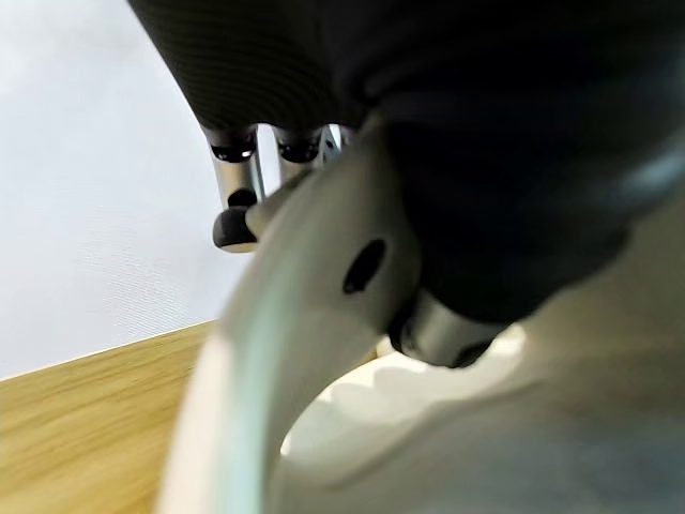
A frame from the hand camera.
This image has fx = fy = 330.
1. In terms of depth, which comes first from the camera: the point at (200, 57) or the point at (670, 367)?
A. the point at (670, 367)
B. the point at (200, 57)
B.
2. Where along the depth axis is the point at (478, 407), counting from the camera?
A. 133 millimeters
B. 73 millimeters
A.
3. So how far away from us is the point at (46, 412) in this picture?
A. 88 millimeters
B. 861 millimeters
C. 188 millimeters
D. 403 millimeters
A.
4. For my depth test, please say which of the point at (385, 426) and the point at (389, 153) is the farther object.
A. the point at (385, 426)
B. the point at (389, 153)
A.
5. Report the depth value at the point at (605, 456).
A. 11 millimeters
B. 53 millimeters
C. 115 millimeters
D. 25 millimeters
C.
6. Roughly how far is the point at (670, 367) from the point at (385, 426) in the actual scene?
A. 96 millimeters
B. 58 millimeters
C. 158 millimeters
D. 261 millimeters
A.
